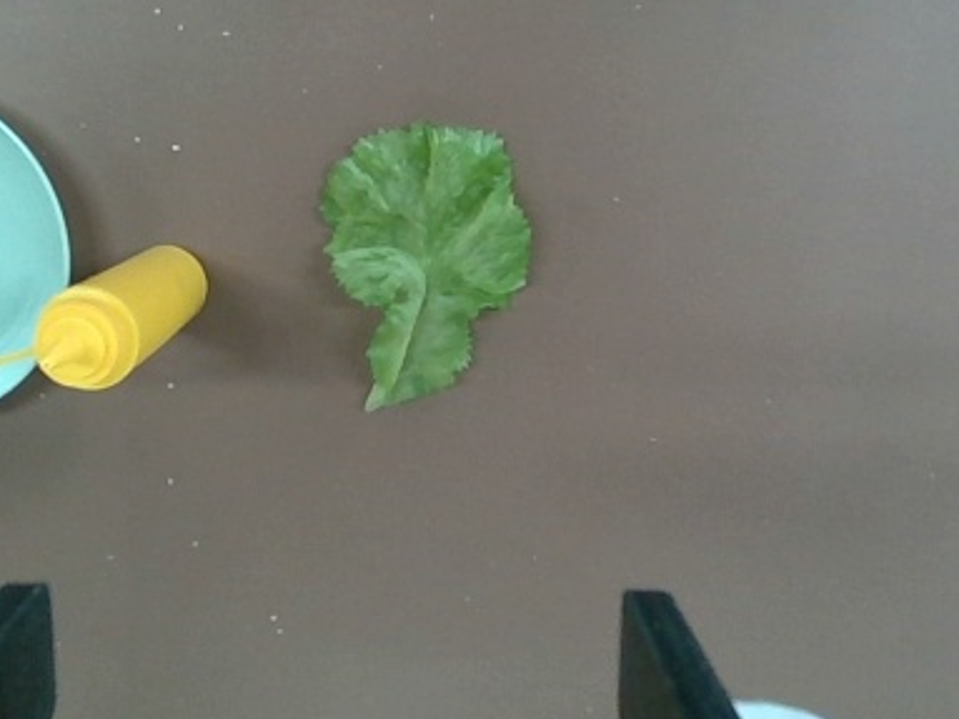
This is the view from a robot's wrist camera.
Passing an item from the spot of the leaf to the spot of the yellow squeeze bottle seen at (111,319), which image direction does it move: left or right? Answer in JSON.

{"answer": "left"}

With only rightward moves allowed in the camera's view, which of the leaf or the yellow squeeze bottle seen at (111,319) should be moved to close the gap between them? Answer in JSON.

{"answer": "the yellow squeeze bottle"}

